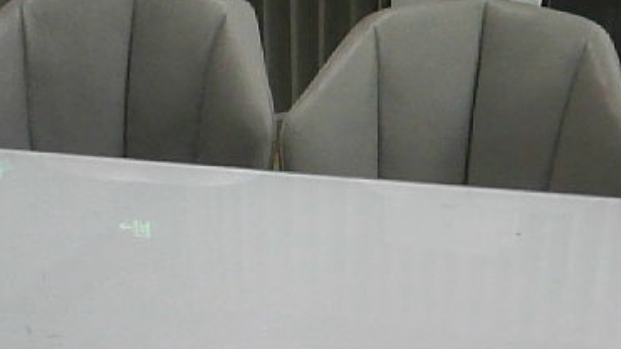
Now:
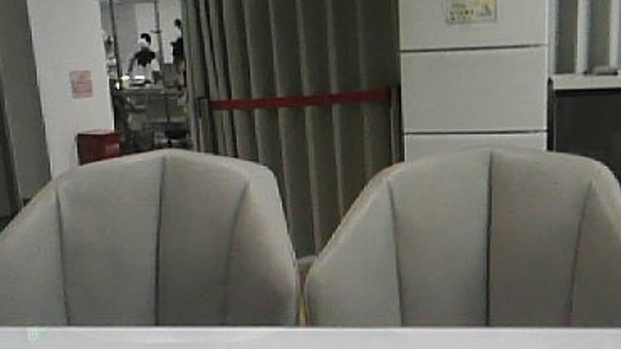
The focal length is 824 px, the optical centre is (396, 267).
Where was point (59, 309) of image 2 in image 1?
[22, 133]
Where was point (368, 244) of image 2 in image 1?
[350, 91]
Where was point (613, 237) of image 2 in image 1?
[603, 103]
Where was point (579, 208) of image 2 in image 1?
[572, 71]
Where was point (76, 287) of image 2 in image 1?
[41, 112]
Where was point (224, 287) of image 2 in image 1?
[197, 126]
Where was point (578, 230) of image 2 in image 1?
[567, 94]
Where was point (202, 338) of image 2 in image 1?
[172, 172]
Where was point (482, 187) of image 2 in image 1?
[473, 40]
